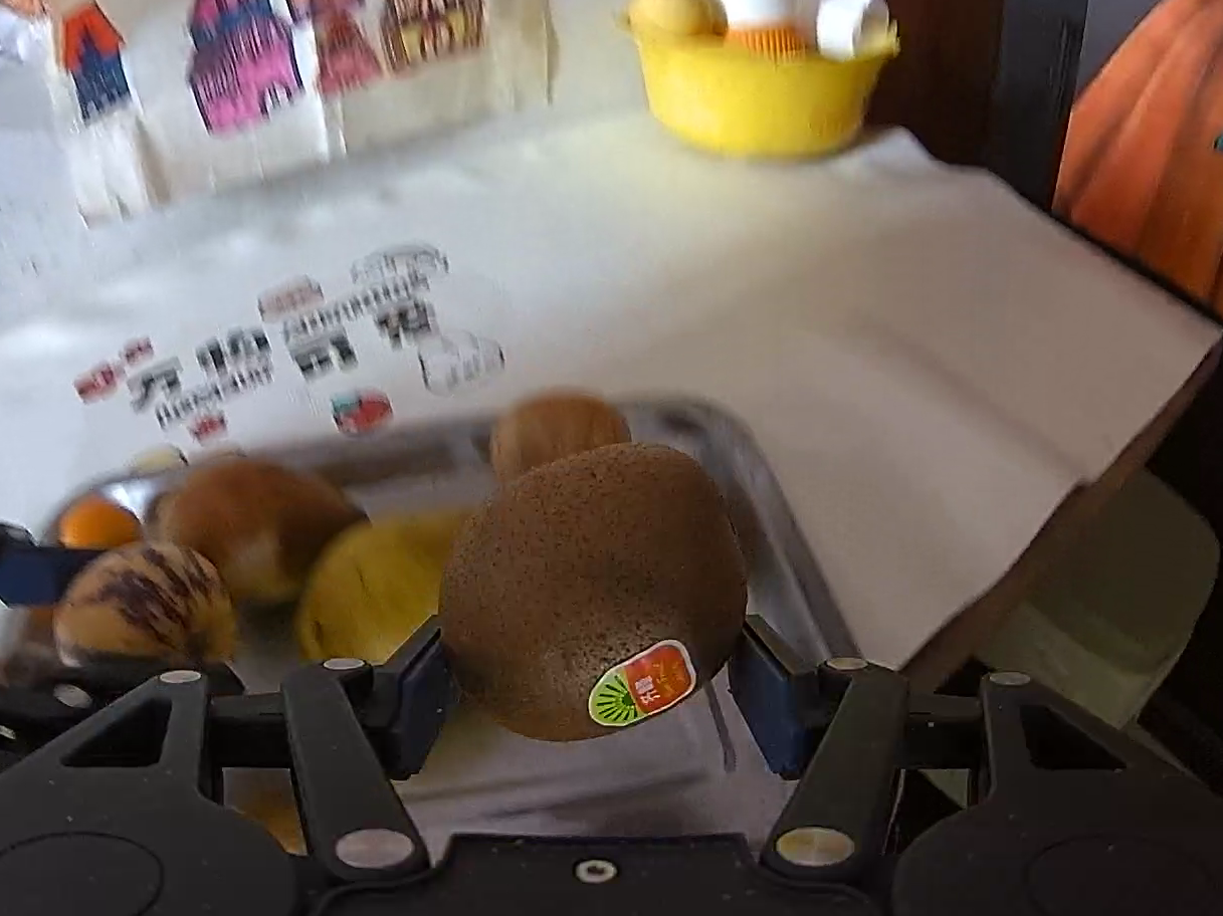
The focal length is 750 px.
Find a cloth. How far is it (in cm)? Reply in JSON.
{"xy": [926, 355], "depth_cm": 34.6}
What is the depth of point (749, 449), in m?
0.28
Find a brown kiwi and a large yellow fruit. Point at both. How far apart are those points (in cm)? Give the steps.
Brown kiwi: at (563, 423), depth: about 25.7 cm
Large yellow fruit: at (378, 577), depth: about 19.9 cm
Offset in the image plane: about 6.6 cm
Depth offset = 25.7 - 19.9 = 5.8 cm
Straight-line distance = sqrt(offset in the image plane^2 + depth offset^2) = sqrt(6.6^2 + 5.8^2) = 8.8 cm
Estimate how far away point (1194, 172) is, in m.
0.50
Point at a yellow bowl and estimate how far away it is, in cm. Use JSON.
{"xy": [730, 100], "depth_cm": 47.0}
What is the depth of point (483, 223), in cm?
46.6
